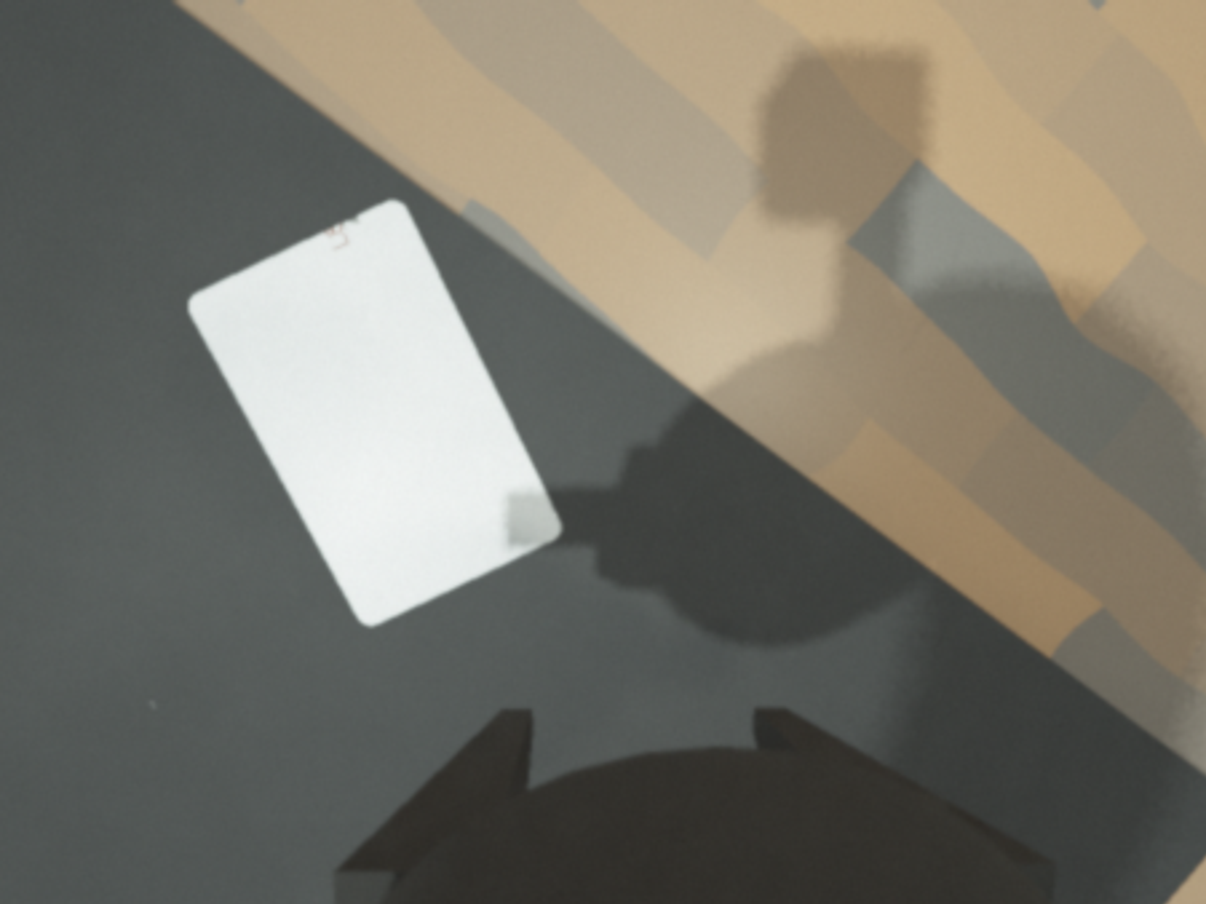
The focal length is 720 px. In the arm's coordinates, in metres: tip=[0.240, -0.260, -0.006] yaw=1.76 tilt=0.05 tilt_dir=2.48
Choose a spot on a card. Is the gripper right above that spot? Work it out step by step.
Card: pixel (378, 413)
Spot straight below the gripper: (616, 610)
Gap right in the image ≈ -0.056 m
Gap up in the image ≈ 0.049 m
Image right, in the arm's axes = (cos(yaw), sin(yaw)) = (cos(1.76), sin(1.76)) = (-0.188, 0.982)
Image up, in the arm's axes = (-sin(yaw), cos(yaw)) = (-0.982, -0.188)
Move = gap right × image right + gap up × image up = -0.056 × (-0.188, 0.982) + 0.049 × (-0.982, -0.188) = (-0.038, -0.064) m
Goal = tip + move = (0.240, -0.260) + (-0.038, -0.064) = (0.202, -0.324) m
Distance to move = √((-0.038)² + (-0.064)²) = 0.074 m
Lined up (within 0.02 m)? 0.074 ≥ 0.02, so no
